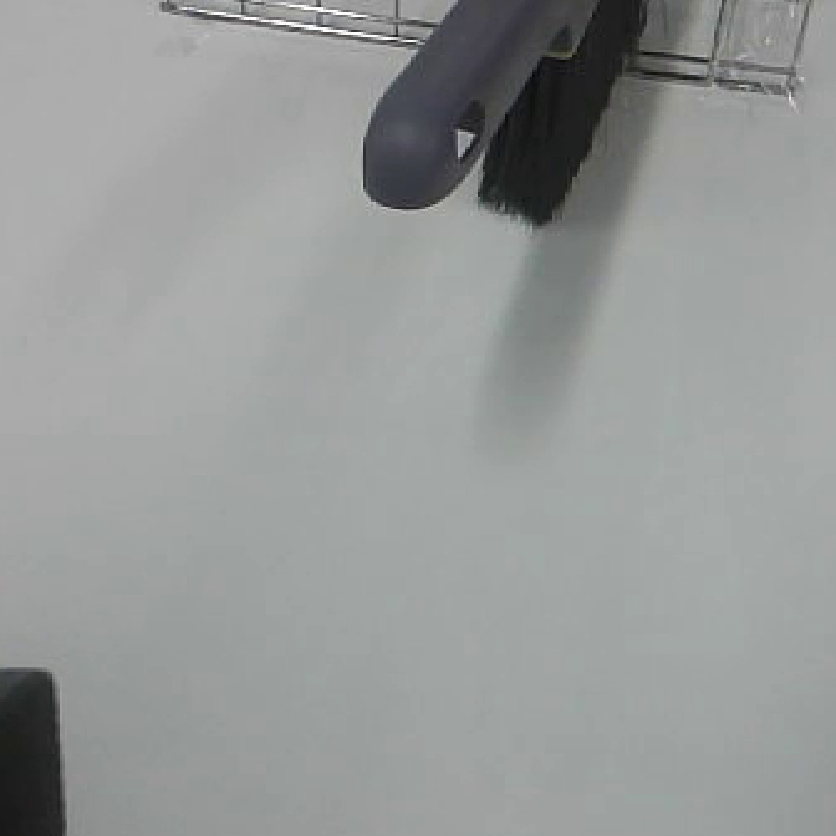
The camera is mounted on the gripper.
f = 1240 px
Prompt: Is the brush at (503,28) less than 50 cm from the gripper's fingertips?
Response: Yes.

